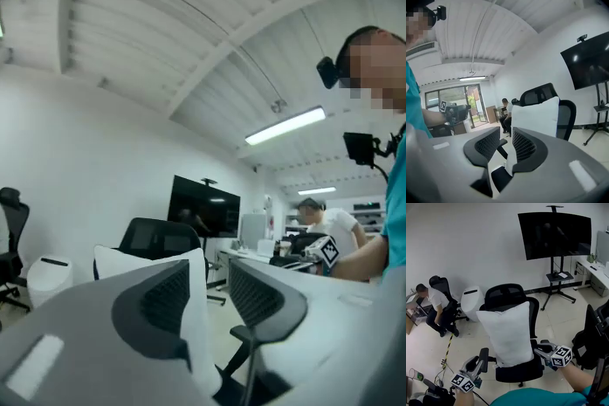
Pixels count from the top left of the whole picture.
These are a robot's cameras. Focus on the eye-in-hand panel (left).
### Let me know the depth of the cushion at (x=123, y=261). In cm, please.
The cushion at (x=123, y=261) lies at roughly 35.3 cm from the camera.

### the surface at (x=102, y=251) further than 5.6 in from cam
Yes.

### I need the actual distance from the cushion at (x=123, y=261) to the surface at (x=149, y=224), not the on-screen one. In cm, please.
Measured in 3D, the distance from the cushion at (x=123, y=261) to the surface at (x=149, y=224) is 21.4 cm.

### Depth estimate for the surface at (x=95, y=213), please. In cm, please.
Looking through the camera, the surface at (x=95, y=213) is about 130.5 cm away.

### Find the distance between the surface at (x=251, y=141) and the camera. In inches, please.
The surface at (x=251, y=141) has a depth from the camera of 72.3 in.

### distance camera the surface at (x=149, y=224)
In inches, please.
In this image, the depth of the surface at (x=149, y=224) is roughly 21.7 in.

